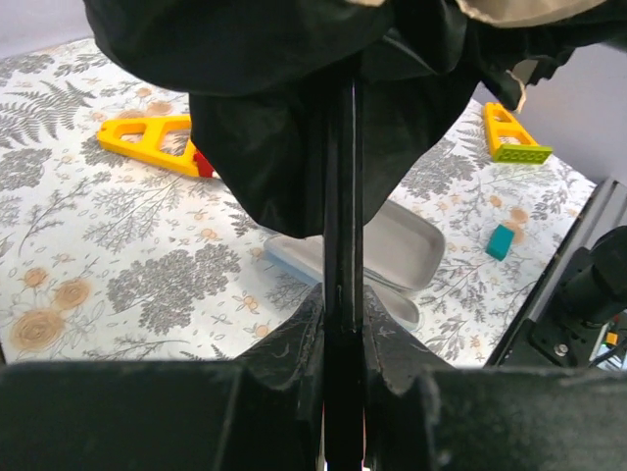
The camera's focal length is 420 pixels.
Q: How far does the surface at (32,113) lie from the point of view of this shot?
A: 21.4 inches
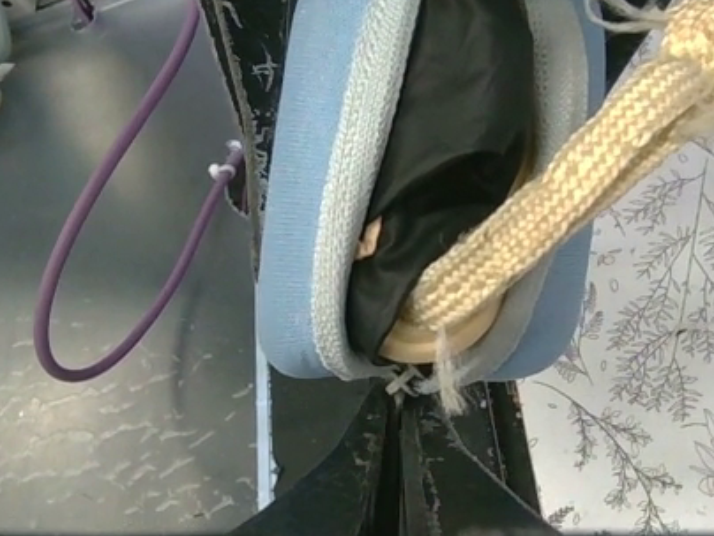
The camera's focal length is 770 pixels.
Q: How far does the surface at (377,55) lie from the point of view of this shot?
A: 4.0 inches
